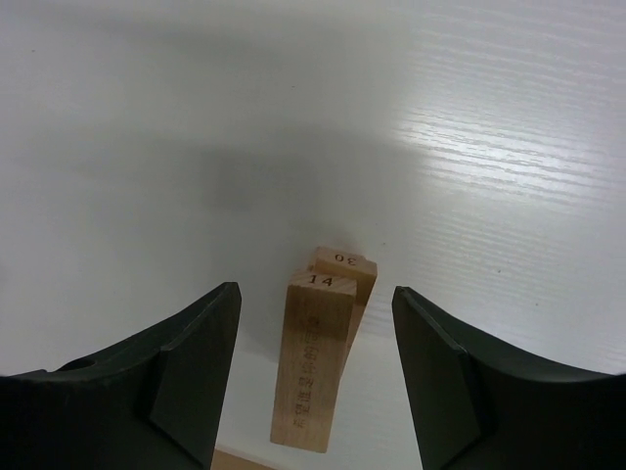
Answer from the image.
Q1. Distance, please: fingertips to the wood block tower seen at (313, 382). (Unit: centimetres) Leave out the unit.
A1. 3.3

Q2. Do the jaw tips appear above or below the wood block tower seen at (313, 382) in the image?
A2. above

